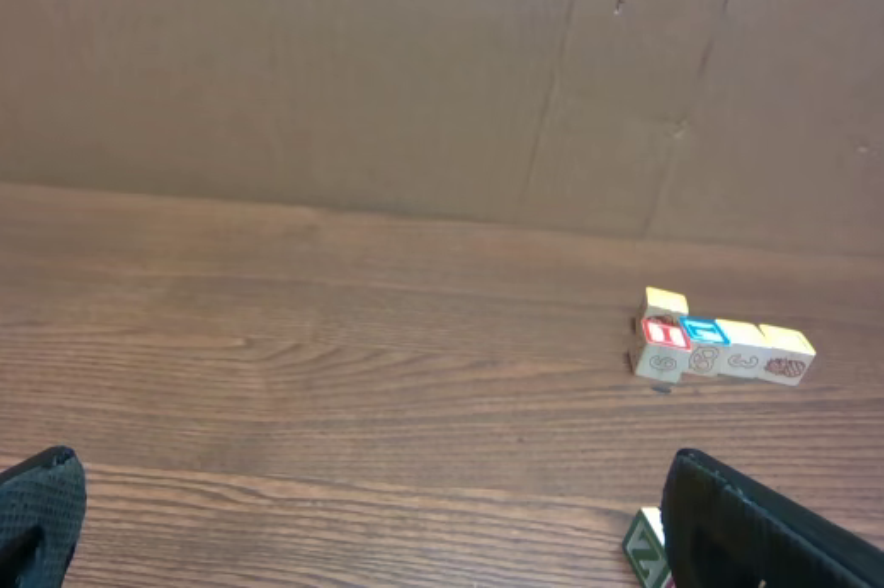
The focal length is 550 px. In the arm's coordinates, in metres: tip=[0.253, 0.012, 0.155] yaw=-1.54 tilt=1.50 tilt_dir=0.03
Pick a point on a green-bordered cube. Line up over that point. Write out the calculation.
Green-bordered cube: pixel (633, 546)
Spot straight below the gripper: below the image
Error right in the image ~ 0.150 m
Error up in the image ~ 0.108 m
Image right, in the arm's axes = (cos(yaw), sin(yaw)) = (cos(-1.54), sin(-1.54)) = (0.031, -1.000)
Image up, in the arm's axes = (-sin(yaw), cos(yaw)) = (1.000, 0.031)
Move = error right * image right + error up * image up = 0.150 * (0.031, -1.000) + 0.108 * (1.000, 0.031) = (0.113, -0.147) m
Target = tip + move = (0.253, 0.012) + (0.113, -0.147) = (0.366, -0.135) m
Distance to move = sqrt(0.113**2 + (-0.147)**2) = 0.185 m
Lined up before the move (within 0.02 m)? 0.185 >= 0.02, so no
